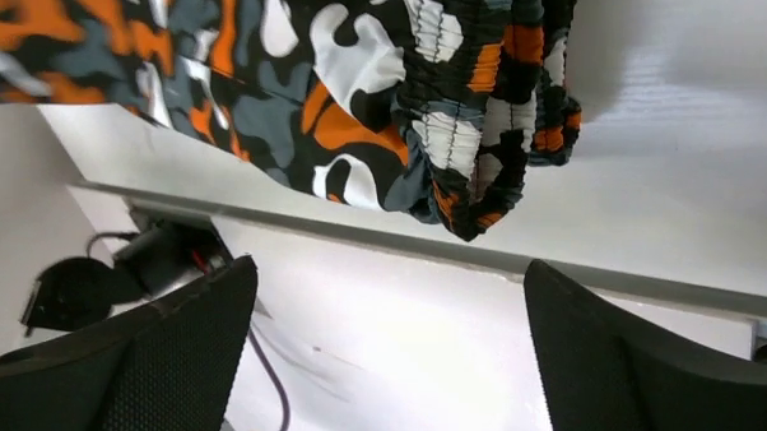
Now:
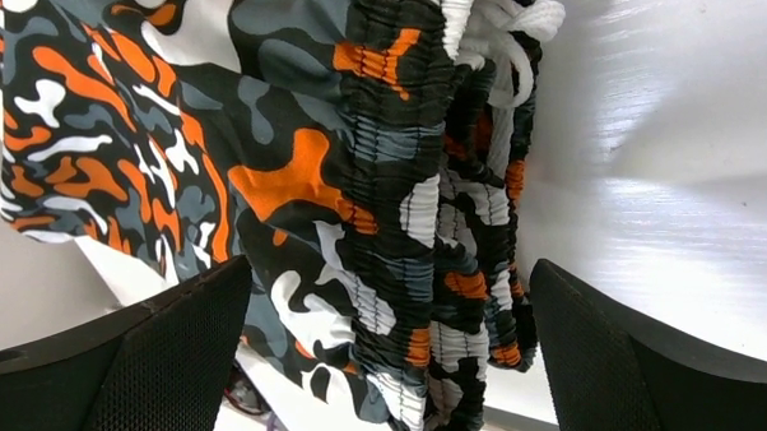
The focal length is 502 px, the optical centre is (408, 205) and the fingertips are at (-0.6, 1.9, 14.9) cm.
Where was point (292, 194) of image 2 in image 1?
out of view
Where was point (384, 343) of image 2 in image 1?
[442, 72]
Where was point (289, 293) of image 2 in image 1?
[335, 25]
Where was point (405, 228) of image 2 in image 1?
out of view
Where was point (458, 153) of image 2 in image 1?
out of view
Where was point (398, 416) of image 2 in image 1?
[443, 164]
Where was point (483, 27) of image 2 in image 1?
out of view
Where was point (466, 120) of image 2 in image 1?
out of view
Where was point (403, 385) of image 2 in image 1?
[457, 121]
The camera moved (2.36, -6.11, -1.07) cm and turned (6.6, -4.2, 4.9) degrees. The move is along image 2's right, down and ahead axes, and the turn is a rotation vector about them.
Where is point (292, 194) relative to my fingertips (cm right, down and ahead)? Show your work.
Same point in image 1: out of view, so can't triangulate
Estimated depth ≈ 14.0 cm
Right of the camera = (x - centre x) · depth / focal length = (292 - 408) · 14.0 / 502 = -3.2 cm
Down from the camera = (y - centre y) · depth / focal length = (194 - 205) · 14.0 / 502 = -0.3 cm
From the fingertips = (right, down, depth) - fingertips = (-3.2, -0.3, 14.0) - (-0.6, 1.9, 14.9) = (-2.6, -2.2, -0.9) cm
Between the fingers? no
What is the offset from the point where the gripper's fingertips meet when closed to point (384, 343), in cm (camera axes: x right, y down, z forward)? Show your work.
Same point in image 1: (442, 72)
Lens distortion: small
Corrected for the turn = (442, 72) rotated by (-6.6, 4.2, -4.9) degrees = (469, 128)
Parallax in y = 128 - 343 = -215 px
Pixels from centre = 128 - 205 = -77 px
Depth = (focal length · move down - pixels from centre · move ahead) / parallax = (502 · (-6.11) - (-77) · (-1.07)) / (-215) = (-3067.22 - 82.39) / (-215) = -3149.61 / (-215) = 14.6 cm
Right of the camera = (x - centre x) · depth / focal length = (384 - 408) · 14.6 / 502 = -0.7 cm
Down from the camera = (y - centre y) · depth / focal length = (343 - 205) · 14.6 / 502 = 4.0 cm
From the fingertips = (right, down, depth) - fingertips = (-0.7, 4.0, 14.6) - (-0.6, 1.9, 14.9) = (-0.1, 2.1, -0.3) cm
Between the fingers? maybe
